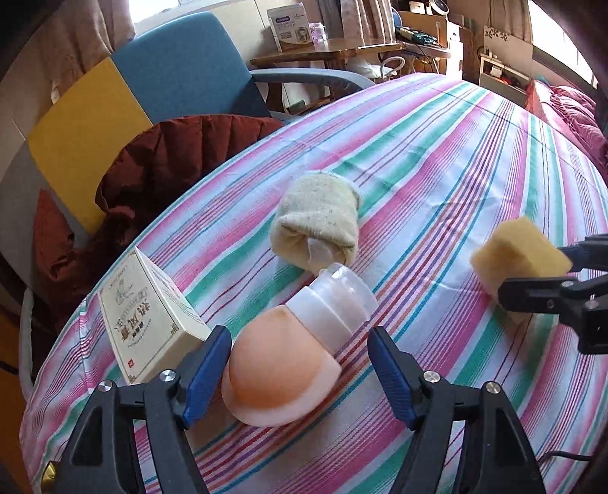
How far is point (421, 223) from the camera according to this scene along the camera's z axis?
16.0 centimetres

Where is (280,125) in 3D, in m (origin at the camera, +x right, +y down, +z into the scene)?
(-0.034, -0.261, 0.381)

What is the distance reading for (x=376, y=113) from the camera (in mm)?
259

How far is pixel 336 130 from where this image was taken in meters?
0.250

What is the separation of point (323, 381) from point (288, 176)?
0.610 feet

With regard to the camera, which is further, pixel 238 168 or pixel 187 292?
pixel 238 168

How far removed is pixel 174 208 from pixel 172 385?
0.229 m

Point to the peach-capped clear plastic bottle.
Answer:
(293, 361)

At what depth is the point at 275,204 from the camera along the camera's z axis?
20.0 centimetres

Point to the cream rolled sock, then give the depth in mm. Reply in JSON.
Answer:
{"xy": [317, 224], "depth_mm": 126}

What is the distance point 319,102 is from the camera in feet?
3.933

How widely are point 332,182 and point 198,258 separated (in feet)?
0.416

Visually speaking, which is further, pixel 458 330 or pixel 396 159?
pixel 396 159

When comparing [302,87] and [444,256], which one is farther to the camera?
[302,87]

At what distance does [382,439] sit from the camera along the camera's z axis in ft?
0.310

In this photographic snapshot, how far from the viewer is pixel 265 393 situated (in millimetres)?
93

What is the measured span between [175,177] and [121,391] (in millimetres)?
378

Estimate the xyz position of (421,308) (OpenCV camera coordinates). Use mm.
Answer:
(76, 27, 129)

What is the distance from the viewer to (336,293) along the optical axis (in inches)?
4.37
